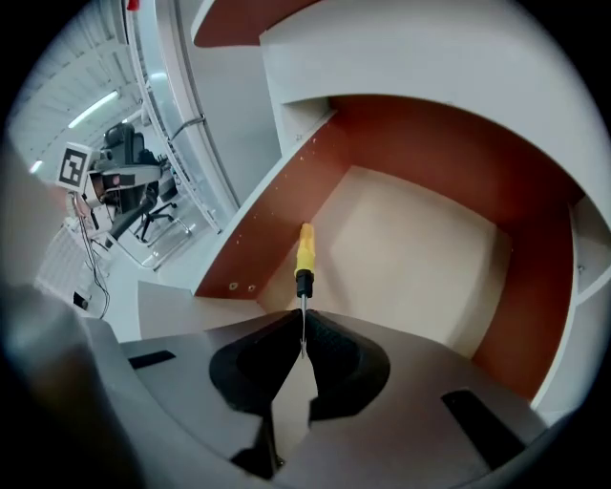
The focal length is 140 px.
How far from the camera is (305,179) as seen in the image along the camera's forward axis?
15.8 cm

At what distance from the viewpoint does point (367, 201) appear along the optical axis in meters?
0.18

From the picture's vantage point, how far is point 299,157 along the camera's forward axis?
13.8 centimetres

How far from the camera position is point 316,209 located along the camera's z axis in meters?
0.20

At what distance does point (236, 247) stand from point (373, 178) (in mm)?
202

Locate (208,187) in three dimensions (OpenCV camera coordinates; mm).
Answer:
(-304, -173, 388)

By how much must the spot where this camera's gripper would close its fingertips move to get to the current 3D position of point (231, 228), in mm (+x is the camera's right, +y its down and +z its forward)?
(-62, -66, 19)

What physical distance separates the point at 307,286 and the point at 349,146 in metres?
0.20

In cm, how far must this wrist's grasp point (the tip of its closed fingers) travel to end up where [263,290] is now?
10.0

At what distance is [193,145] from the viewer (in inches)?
10.27

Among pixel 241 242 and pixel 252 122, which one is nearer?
pixel 241 242

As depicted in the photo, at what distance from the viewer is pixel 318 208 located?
201mm

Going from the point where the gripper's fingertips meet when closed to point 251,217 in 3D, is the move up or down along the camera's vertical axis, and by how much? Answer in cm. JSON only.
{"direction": "up", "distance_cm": 7.7}

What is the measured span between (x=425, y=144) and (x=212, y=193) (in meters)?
0.50

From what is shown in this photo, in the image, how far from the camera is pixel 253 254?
0.15 metres

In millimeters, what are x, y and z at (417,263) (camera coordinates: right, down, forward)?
(126, 23, 137)

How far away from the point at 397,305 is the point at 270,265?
15.7 centimetres

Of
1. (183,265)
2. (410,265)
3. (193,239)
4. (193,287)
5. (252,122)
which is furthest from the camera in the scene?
(193,239)

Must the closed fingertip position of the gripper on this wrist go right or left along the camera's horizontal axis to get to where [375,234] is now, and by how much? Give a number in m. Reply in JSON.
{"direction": "right", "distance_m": 0.092}

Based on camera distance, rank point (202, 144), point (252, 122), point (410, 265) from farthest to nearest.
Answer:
point (252, 122) > point (202, 144) > point (410, 265)

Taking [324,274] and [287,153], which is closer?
[287,153]

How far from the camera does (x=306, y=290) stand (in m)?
0.12

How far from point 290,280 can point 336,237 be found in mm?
81

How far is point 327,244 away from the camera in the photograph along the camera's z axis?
0.599 feet

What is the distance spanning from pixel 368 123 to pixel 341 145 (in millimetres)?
46

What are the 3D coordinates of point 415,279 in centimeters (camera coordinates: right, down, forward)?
(12.1, 4.0, 13.3)

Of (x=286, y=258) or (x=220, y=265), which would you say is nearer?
(x=220, y=265)
